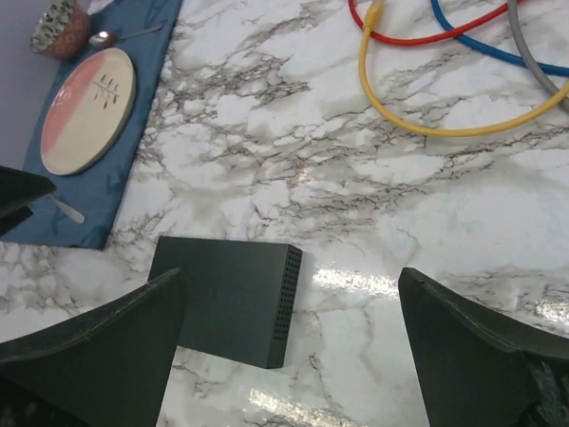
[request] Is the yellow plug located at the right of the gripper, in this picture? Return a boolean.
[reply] true
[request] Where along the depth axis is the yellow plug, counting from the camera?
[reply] It's 13.6 inches away.
